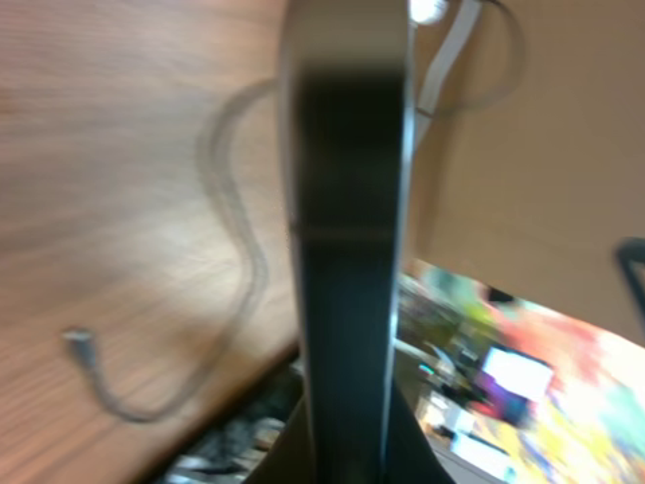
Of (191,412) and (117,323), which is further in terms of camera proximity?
(191,412)

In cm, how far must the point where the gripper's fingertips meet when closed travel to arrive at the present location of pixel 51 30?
24.1

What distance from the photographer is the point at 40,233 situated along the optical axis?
263mm

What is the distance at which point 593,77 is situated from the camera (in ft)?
2.236

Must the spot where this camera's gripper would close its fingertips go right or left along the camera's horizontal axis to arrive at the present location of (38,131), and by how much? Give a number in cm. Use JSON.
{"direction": "left", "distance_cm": 15.6}

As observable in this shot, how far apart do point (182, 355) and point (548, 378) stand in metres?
2.425

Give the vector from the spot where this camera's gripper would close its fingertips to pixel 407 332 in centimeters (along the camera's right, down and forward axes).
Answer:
(50.3, 50.6, 246.8)

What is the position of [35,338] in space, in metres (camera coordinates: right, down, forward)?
(-0.179, 0.060, 0.284)

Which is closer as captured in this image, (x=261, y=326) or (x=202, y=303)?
(x=202, y=303)

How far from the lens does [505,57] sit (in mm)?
749

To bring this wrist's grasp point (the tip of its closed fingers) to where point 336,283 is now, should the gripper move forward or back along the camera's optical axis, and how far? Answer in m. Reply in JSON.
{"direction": "back", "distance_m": 0.048}

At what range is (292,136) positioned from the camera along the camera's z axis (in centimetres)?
4.1

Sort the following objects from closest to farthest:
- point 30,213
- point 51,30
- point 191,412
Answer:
point 51,30
point 30,213
point 191,412

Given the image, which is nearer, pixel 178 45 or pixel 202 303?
pixel 178 45

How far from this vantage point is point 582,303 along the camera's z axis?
803mm

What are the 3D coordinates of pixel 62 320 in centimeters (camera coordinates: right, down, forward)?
(-17.0, 5.1, 29.6)

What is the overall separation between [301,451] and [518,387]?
2.648 metres

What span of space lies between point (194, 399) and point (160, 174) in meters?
0.253

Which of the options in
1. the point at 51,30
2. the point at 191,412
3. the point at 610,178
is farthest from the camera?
the point at 610,178

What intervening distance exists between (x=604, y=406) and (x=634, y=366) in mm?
299

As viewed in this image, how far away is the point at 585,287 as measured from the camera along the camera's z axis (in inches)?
31.18

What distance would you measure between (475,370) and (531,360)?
31.0 cm

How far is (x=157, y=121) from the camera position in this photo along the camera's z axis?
0.977ft

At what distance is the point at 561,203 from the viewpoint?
2.533 ft

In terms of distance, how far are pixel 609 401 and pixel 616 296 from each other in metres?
1.964

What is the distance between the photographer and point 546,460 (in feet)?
8.263

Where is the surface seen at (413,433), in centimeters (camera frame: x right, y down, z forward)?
(1.4, 3.0, 6.6)
